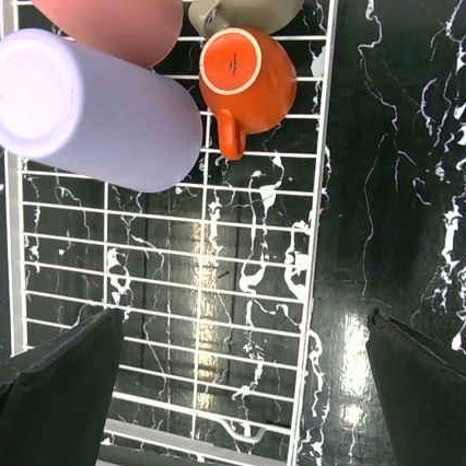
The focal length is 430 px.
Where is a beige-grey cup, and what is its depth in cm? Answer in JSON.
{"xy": [202, 19], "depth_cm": 26.4}
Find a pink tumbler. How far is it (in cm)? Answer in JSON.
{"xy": [137, 32], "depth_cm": 27.7}
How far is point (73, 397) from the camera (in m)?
0.108
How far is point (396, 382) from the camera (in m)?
0.120
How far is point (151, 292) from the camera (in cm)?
39.7
